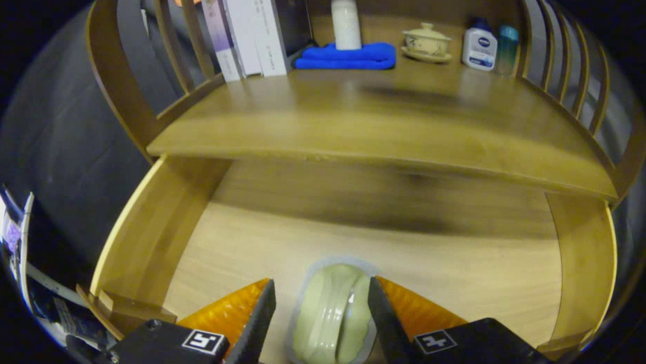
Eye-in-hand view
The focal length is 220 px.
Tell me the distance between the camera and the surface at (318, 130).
15.6 centimeters

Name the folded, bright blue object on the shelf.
A cloth or towel

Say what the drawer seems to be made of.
Light wood

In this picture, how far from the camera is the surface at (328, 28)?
32.9 centimeters

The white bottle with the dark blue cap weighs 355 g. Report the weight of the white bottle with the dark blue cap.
It weighs 355 g.

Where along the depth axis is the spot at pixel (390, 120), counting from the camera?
15.6 centimeters

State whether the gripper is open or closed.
The gripper is open.

